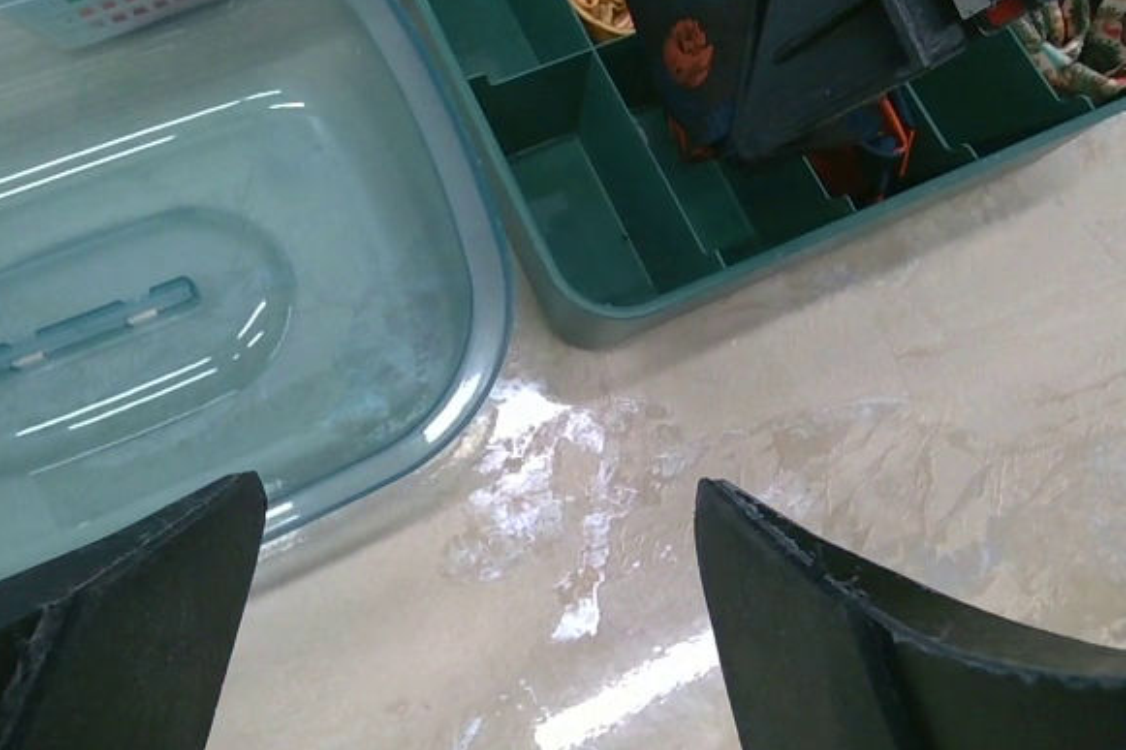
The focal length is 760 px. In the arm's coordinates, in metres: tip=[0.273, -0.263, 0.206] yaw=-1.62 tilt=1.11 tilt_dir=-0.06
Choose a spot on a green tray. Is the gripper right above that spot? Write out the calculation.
Green tray: pixel (628, 237)
Going straight down, the gripper lands at: (485, 540)
Error right in the picture ≈ 0.068 m
Error up in the picture ≈ 0.145 m
Picture right, in the arm's axes = (cos(yaw), sin(yaw)) = (cos(-1.62), sin(-1.62)) = (-0.049, -0.999)
Picture up, in the arm's axes = (-sin(yaw), cos(yaw)) = (0.999, -0.049)
Move = error right × picture right + error up × picture up = 0.068 × (-0.049, -0.999) + 0.145 × (0.999, -0.049) = (0.142, -0.075) m
Target = tip + move = (0.273, -0.263) + (0.142, -0.075) = (0.415, -0.338) m
Distance to move = √(0.142² + (-0.075)²) = 0.161 m
Lined up (within 0.02 m)? 0.161 ≥ 0.02, so no
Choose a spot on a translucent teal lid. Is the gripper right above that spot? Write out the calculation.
Translucent teal lid: pixel (192, 243)
Going straight down, the gripper lands at: (485, 540)
Error right in the picture ≈ -0.142 m
Error up in the picture ≈ 0.138 m
Picture right, in the arm's axes = (cos(yaw), sin(yaw)) = (cos(-1.62), sin(-1.62)) = (-0.049, -0.999)
Picture up, in the arm's axes = (-sin(yaw), cos(yaw)) = (0.999, -0.049)
Move = error right × picture right + error up × picture up = -0.142 × (-0.049, -0.999) + 0.138 × (0.999, -0.049) = (0.145, 0.135) m
Target = tip + move = (0.273, -0.263) + (0.145, 0.135) = (0.418, -0.128) m
Distance to move = √(0.145² + 0.135²) = 0.198 m
Lined up (within 0.02 m)? 0.198 ≥ 0.02, so no
